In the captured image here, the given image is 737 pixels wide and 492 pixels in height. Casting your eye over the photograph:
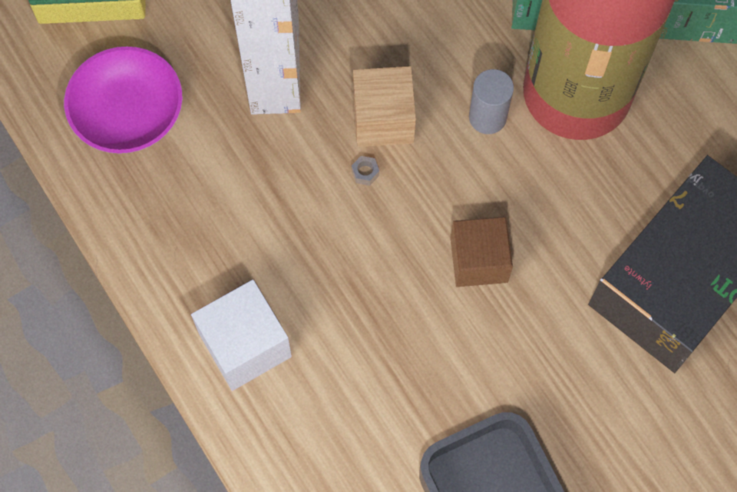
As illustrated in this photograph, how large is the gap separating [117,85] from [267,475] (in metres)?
0.336

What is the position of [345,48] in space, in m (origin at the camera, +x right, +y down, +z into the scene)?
(-0.019, -0.160, 1.118)

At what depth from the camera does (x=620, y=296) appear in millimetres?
984

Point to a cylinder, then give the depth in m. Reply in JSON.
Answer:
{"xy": [490, 101], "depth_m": 1.044}

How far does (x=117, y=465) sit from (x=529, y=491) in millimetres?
793

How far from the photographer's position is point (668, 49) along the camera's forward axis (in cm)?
111.9

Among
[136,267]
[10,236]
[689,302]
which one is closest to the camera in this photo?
[689,302]

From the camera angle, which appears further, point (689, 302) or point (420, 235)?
point (420, 235)

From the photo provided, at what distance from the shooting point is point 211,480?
165.5 cm

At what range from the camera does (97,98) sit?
3.599ft

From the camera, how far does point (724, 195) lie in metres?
1.010

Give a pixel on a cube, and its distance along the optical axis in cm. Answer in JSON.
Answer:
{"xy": [242, 335], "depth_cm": 98.2}

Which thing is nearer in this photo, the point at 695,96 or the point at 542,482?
the point at 542,482

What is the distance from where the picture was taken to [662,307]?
0.980 meters

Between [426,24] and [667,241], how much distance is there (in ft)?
0.908

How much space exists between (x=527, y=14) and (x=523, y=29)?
2.5cm

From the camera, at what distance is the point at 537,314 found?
1041 mm

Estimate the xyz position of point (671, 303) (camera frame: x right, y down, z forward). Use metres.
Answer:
(0.215, 0.041, 0.981)

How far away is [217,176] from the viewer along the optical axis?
3.541 ft
